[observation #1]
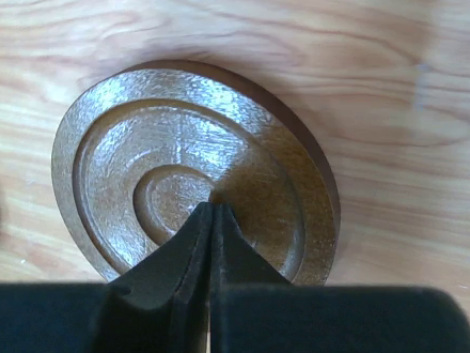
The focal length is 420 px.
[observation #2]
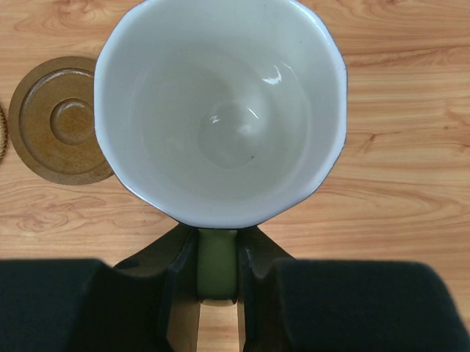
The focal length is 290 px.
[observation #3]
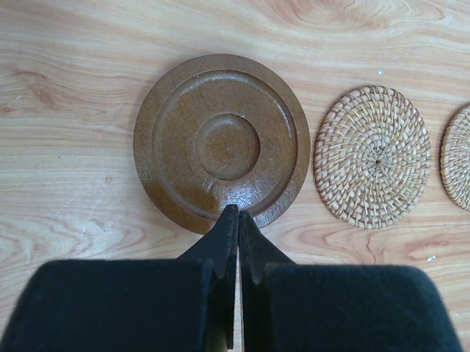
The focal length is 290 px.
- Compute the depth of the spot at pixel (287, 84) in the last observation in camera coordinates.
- 18.0 cm.
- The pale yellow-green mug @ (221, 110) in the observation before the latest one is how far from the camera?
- 12.6 cm.
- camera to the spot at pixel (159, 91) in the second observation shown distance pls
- 10.9 cm.
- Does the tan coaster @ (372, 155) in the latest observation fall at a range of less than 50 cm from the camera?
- Yes.
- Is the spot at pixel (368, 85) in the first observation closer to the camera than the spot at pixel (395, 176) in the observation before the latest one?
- Yes.
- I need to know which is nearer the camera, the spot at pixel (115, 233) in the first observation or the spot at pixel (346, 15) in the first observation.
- The spot at pixel (346, 15) in the first observation.
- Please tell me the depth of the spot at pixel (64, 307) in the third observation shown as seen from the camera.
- 3.0 cm.
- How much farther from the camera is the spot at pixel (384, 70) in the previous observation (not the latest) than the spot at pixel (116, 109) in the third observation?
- 9.0 cm.
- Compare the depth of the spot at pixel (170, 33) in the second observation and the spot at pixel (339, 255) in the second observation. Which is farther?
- The spot at pixel (339, 255) in the second observation.
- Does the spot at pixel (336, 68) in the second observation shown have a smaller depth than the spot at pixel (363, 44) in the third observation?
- Yes.
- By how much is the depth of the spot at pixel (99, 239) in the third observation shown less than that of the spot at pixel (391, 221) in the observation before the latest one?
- 9.3 cm.
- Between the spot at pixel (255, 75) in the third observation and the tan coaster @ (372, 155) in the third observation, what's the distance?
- 10.6 cm.
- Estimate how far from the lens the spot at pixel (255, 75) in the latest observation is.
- 17.4 cm.
